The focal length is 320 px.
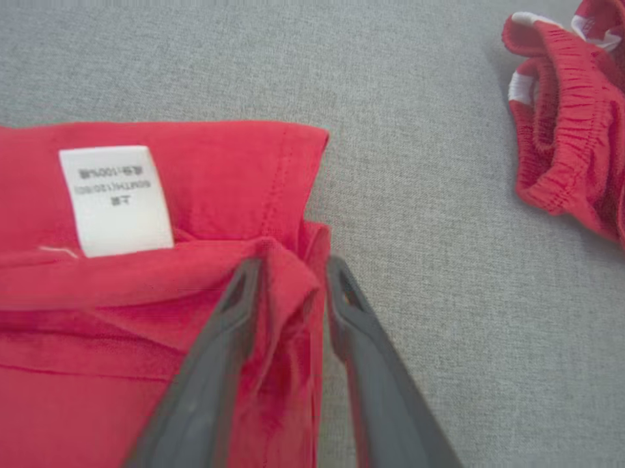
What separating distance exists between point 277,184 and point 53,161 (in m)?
0.088

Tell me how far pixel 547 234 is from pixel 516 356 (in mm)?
67

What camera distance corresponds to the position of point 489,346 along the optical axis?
140mm

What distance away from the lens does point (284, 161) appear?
0.129 m

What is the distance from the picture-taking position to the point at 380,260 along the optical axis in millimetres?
146

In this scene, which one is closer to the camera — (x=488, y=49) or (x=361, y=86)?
(x=361, y=86)

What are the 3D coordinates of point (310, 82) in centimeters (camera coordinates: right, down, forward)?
(-0.1, -8.2, 17.9)

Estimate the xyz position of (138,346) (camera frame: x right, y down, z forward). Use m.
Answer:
(-0.068, 0.044, 0.119)

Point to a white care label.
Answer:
(114,197)

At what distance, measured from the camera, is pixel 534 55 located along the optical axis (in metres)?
0.185

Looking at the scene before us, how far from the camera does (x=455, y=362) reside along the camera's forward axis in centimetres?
13.5

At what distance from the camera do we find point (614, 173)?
5.94 inches

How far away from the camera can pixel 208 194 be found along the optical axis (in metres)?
0.126

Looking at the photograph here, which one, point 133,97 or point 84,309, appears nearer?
point 84,309

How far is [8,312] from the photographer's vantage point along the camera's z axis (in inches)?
4.54

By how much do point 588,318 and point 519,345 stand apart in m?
0.043

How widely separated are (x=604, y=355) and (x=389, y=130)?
15.3 cm

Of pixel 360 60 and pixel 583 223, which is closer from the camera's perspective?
pixel 583 223
